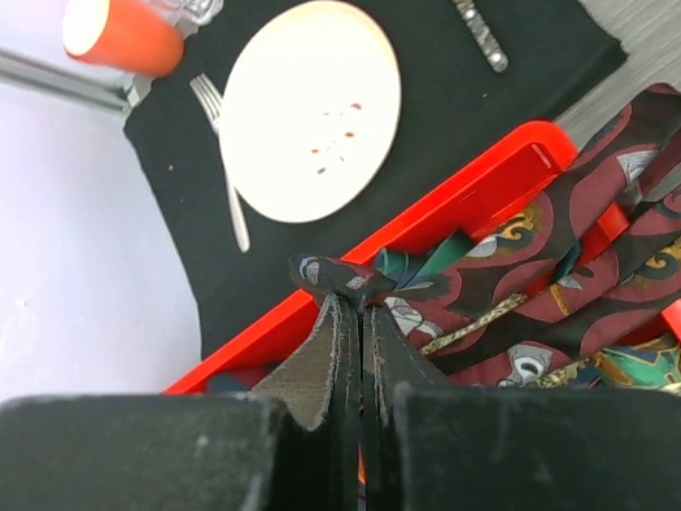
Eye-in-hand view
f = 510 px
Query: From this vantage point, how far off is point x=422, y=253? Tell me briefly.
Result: Maybe 37.3 cm.
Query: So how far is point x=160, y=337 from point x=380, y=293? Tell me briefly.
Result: The distance is about 45.4 cm.
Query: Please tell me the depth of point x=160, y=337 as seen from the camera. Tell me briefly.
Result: It's about 54.6 cm away.
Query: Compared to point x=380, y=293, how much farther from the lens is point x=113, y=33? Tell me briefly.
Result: The gap is 38.0 cm.
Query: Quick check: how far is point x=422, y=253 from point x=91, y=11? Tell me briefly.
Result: The distance is about 43.6 cm.
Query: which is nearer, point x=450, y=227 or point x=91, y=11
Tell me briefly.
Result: Point x=450, y=227 is the nearer one.
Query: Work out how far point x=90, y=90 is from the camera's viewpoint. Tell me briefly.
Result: Somewhere near 65.2 cm.
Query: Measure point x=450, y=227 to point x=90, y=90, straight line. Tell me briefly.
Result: Somewhere around 52.4 cm.
